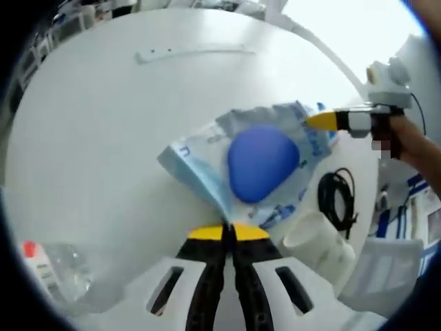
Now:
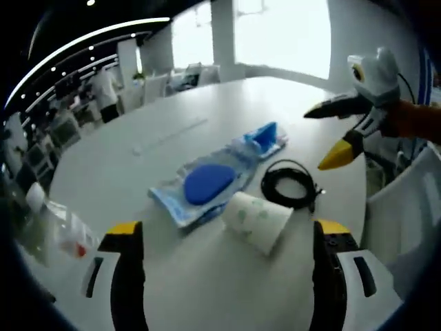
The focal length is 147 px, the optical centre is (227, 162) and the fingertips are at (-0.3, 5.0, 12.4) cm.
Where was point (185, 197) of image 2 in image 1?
[228, 182]
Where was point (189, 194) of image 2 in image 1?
[237, 180]
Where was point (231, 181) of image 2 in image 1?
[293, 171]
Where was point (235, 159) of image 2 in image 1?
[303, 134]
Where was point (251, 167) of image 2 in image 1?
[317, 158]
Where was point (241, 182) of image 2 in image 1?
[305, 178]
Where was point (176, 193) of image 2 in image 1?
[215, 168]
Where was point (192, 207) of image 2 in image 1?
[240, 206]
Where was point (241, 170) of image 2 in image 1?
[306, 157]
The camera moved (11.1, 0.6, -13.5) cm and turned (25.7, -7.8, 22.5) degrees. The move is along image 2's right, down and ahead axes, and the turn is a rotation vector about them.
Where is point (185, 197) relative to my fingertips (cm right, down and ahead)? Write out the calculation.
Match in image 1: (228, 182)
Lens distortion: small
Corrected for the turn = (228, 182) rotated by (-25.7, 7.8, -22.5) degrees = (274, 251)
Parallax in x = 274 - 185 = 89 px
Pixels from centre = 274 - 227 = 47 px
Depth = (focal length · move right - pixels from centre · move ahead) / parallax = (147 · 11.1 - 47 · (-13.5)) / 89 = (1631.7 - (-634.5)) / 89 = 2266.2 / 89 = 25.5 cm
Right of the camera ≈ -7.6 cm
Down from the camera ≈ 6.4 cm
From the fingertips = (right, down, depth) - fingertips = (-7.6, 6.4, 25.5) - (-0.3, 5.0, 12.4) = (-7.3, 1.4, 13.1) cm
Between the fingers? no
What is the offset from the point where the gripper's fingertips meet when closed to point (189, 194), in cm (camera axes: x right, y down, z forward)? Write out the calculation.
Match in image 1: (237, 180)
Lens distortion: small
Corrected for the turn = (237, 180) rotated by (-25.7, 7.8, -22.5) degrees = (283, 245)
Parallax in x = 283 - 189 = 94 px
Pixels from centre = 283 - 227 = 56 px
Depth = (focal length · move right - pixels from centre · move ahead) / parallax = (147 · 11.1 - 56 · (-13.5)) / 94 = (1631.7 - (-756)) / 94 = 2387.7 / 94 = 25.4 cm
Right of the camera ≈ -6.7 cm
Down from the camera ≈ 5.8 cm
From the fingertips = (right, down, depth) - fingertips = (-6.7, 5.8, 25.4) - (-0.3, 5.0, 12.4) = (-6.4, 0.8, 13.0) cm
Between the fingers? no
